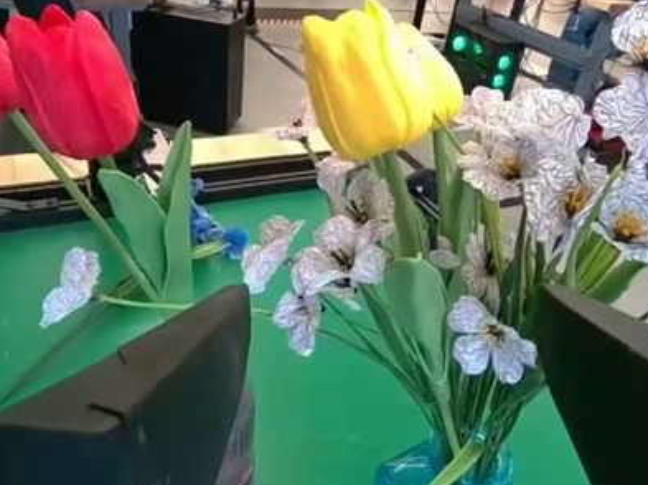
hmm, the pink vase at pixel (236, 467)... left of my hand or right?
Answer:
left
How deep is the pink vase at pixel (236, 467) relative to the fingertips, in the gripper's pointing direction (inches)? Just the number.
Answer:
6.5
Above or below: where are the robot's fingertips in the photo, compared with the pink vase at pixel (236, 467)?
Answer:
above
